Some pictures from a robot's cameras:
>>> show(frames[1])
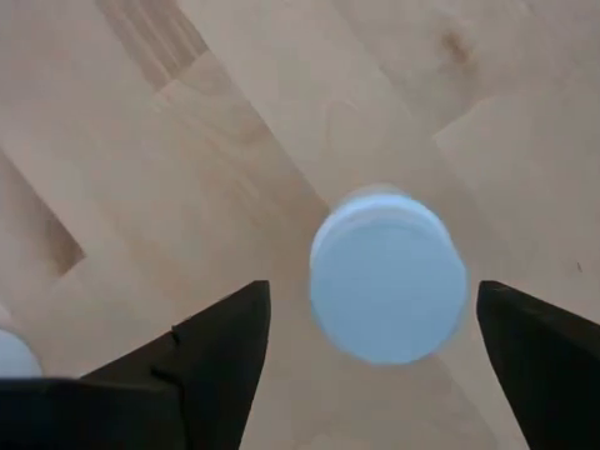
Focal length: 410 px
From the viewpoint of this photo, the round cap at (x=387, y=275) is 8.9 cm away.
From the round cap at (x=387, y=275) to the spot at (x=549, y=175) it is 9.9 cm.
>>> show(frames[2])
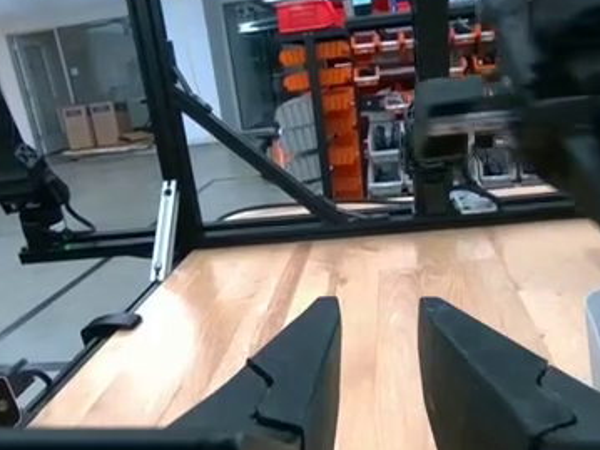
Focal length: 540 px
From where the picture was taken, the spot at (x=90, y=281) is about 319.8 cm away.
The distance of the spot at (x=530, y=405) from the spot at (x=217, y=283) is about 62.3 cm.
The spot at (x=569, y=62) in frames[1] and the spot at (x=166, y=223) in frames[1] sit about 16.6 cm from each other.
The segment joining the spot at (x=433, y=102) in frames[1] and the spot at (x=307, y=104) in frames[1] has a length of 4.7 cm.
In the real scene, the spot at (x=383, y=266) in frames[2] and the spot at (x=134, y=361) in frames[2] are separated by 30.0 cm, point to point.
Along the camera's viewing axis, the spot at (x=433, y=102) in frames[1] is 14.8 cm out.
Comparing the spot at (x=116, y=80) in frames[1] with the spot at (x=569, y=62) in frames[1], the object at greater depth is the spot at (x=116, y=80) in frames[1].
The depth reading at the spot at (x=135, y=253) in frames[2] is 83.1 cm.
